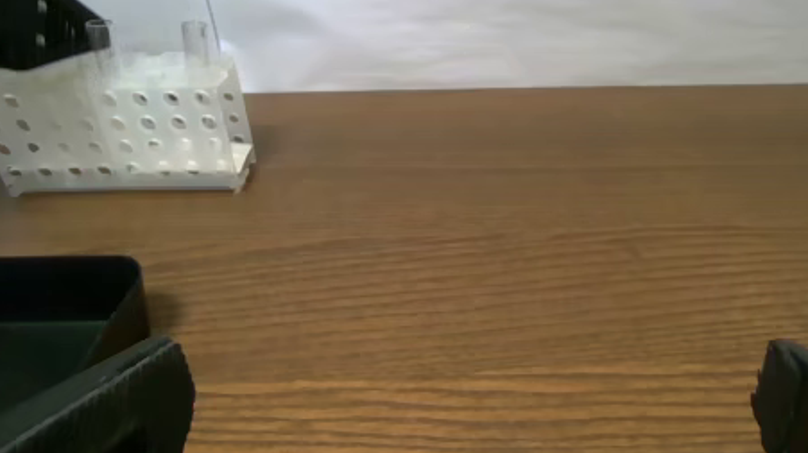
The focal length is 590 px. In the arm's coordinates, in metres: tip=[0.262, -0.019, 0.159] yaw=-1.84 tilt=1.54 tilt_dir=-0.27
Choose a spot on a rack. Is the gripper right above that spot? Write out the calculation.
Rack: pixel (113, 128)
Where the gripper would land: below the picture
Error right in the picture ≈ -0.271 m
Error up in the picture ≈ 0.324 m
Picture right, in the arm's axes = (cos(yaw), sin(yaw)) = (cos(-1.84), sin(-1.84)) = (-0.266, -0.964)
Picture up, in the arm's axes = (-sin(yaw), cos(yaw)) = (0.964, -0.266)
Move = error right × picture right + error up × picture up = -0.271 × (-0.266, -0.964) + 0.324 × (0.964, -0.266) = (0.384, 0.175) m
Target = tip + move = (0.262, -0.019) + (0.384, 0.175) = (0.646, 0.156) m
Length of the move = √(0.384² + 0.175²) = 0.422 m
Lined up (within 0.02 m)? 0.422 ≥ 0.02, so no
